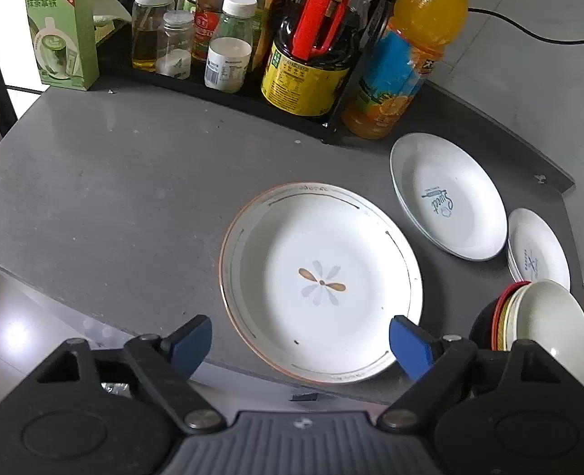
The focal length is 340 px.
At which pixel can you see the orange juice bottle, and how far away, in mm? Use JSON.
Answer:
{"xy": [404, 50], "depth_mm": 325}

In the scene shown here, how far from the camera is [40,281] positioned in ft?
0.848

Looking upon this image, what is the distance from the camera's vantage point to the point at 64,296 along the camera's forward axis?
0.261 metres

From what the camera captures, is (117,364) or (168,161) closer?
(117,364)

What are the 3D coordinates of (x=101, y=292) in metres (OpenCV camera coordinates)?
(-0.178, 0.050, 0.275)

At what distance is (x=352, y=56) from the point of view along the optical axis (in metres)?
0.345

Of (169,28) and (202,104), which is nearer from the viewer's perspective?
(169,28)

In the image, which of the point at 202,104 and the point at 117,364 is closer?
the point at 117,364

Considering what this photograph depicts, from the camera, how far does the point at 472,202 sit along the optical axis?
1.487ft

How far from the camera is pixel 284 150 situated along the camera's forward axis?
0.409 meters

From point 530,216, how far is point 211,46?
0.549 meters

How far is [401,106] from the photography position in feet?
1.323

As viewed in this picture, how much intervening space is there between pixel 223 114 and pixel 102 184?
0.178 metres

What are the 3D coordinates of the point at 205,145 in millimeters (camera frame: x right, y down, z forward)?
(-103, -109, 380)

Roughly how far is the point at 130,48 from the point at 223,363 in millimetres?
460

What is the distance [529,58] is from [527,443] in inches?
24.30

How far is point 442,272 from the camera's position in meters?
0.391

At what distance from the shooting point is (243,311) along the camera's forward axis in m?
0.283
